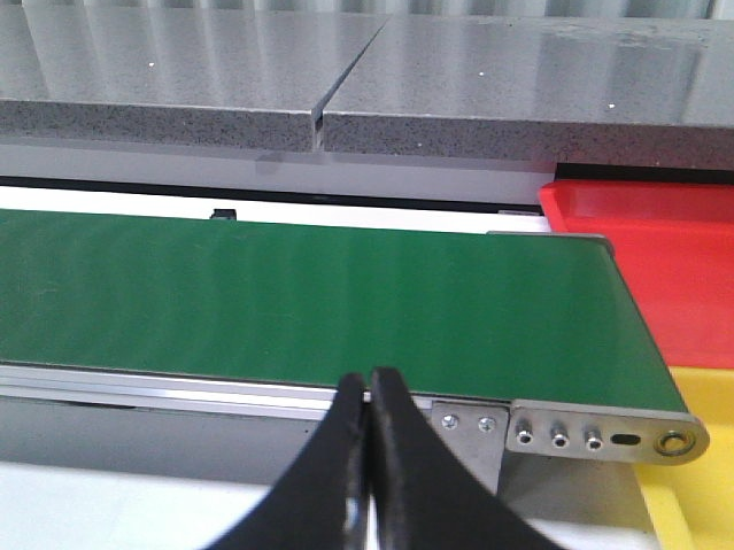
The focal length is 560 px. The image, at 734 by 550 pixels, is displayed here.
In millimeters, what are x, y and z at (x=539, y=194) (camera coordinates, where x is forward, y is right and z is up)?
(515, 157, 73)

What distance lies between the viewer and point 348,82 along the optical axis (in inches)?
23.62

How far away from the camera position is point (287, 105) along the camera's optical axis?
524mm

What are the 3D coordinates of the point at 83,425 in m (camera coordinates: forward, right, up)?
(0.286, -0.142, -0.075)

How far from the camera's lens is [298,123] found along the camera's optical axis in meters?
0.51

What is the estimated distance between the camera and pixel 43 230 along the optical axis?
375mm

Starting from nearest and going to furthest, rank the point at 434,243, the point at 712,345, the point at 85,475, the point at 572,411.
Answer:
the point at 572,411
the point at 85,475
the point at 434,243
the point at 712,345

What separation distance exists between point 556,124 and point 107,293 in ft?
1.24

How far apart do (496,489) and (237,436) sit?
12.7cm

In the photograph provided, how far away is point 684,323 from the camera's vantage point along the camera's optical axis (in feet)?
1.33

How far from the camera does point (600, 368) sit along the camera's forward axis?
10.39 inches

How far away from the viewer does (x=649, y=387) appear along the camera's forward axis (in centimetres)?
25.3

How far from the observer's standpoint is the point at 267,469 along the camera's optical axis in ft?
0.95

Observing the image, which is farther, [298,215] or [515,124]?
[298,215]

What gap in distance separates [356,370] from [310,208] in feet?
1.04

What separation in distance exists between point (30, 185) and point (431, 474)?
0.66 m

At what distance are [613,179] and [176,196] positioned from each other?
0.43 metres

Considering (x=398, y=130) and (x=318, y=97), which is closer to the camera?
(x=398, y=130)

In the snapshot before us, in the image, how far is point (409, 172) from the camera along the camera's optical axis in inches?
21.37

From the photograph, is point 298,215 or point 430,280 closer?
point 430,280

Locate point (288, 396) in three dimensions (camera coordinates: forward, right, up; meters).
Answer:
(0.258, -0.035, -0.055)

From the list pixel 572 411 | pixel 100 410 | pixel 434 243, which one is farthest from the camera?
pixel 434 243

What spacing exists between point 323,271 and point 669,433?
0.627ft
